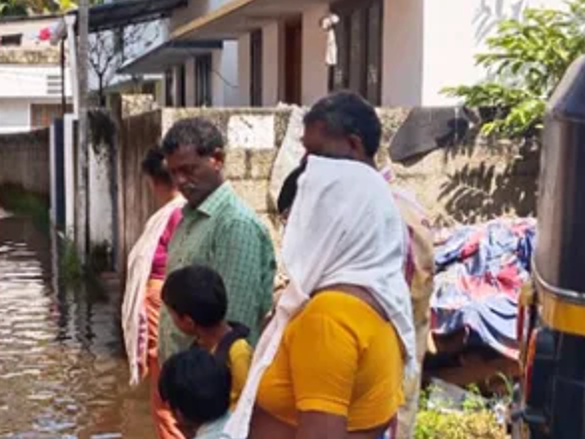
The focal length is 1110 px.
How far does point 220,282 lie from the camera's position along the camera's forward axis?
3666mm

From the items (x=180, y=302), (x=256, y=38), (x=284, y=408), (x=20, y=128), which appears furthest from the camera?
(x=20, y=128)

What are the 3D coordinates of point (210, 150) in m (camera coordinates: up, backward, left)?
(0.27, -4.41, 0.33)

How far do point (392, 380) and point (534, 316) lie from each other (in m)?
1.93

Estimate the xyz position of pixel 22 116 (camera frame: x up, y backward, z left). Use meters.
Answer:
(3.72, -39.32, 9.70)

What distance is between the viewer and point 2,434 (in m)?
6.86

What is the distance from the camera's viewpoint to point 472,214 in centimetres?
816

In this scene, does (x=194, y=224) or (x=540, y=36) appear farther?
(x=540, y=36)

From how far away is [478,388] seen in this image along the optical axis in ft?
23.0

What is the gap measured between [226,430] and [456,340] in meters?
4.14

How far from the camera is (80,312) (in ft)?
37.0

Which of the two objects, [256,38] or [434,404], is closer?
[434,404]

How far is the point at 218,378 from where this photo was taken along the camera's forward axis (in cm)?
341

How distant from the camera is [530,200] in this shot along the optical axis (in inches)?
325

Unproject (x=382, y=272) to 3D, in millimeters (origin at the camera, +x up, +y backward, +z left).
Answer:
(-129, -2762, -214)

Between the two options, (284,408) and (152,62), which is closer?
(284,408)

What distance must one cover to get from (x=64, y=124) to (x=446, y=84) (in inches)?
347

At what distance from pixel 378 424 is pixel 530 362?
1685mm

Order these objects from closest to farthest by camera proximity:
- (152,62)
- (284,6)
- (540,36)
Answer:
(540,36)
(284,6)
(152,62)

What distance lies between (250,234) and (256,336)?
1.27ft

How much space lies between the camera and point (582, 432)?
13.2 feet

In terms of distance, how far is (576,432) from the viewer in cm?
402

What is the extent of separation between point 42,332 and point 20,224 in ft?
40.4
